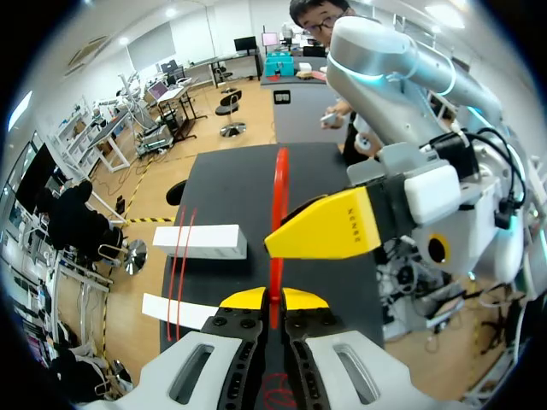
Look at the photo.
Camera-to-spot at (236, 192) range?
Relative to the camera, the spot at (236, 192) sits at a depth of 26.4 in.
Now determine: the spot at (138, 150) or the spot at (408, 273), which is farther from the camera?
Given the spot at (138, 150) and the spot at (408, 273), the farther one from the lens is the spot at (138, 150).
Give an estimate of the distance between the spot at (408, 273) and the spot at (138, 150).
The spot at (408, 273) and the spot at (138, 150) are 141.6 in apart.
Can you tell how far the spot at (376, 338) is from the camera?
From the lens, the spot at (376, 338) is about 14.3 in away.
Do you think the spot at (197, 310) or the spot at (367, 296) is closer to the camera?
Of the spot at (197, 310) and the spot at (367, 296), the lower depth value goes to the spot at (197, 310).
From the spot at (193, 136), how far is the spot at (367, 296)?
Straight-line distance, the spot at (193, 136) to the spot at (367, 296): 107.4 in.
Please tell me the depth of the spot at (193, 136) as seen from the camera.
The spot at (193, 136) sits 90.0 in from the camera.
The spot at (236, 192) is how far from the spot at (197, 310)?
The 3D distance between the spot at (197, 310) and the spot at (236, 192) comes to 17.5 in.
